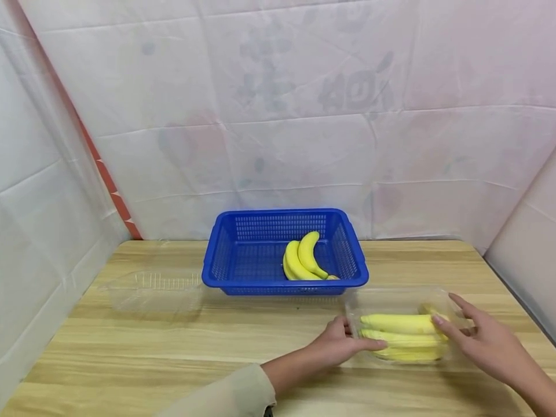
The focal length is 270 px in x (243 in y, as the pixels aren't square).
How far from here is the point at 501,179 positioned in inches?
24.46

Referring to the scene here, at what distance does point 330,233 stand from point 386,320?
0.29 metres

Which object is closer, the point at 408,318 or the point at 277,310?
the point at 408,318

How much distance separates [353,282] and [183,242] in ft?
1.61

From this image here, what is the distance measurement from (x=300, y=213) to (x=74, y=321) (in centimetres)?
61.3

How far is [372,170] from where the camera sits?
0.66 meters

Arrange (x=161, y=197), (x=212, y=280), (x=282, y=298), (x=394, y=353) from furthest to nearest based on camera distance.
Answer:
(x=161, y=197)
(x=282, y=298)
(x=212, y=280)
(x=394, y=353)

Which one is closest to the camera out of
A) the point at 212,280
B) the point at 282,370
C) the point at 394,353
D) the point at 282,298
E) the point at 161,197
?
the point at 282,370

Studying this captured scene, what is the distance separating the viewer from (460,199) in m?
0.69

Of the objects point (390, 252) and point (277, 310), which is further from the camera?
point (390, 252)

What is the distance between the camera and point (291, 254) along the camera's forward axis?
0.67 metres

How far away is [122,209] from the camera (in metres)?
0.72

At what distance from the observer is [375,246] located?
756 millimetres

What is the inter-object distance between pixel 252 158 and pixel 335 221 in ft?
0.95

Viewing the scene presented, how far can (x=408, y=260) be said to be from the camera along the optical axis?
0.70 m

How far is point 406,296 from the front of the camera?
2.034ft

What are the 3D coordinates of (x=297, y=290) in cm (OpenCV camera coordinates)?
(4.2, 19.7, 58.4)

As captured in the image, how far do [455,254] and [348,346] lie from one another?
1.498ft

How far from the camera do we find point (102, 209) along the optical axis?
69.6 centimetres

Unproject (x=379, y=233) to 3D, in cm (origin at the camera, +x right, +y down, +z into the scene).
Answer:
(28.6, 7.9, 78.4)

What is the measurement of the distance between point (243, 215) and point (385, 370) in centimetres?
48.6

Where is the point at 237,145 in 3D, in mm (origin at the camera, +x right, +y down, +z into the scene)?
(-92, -161, 607)

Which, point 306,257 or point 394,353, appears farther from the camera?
point 306,257
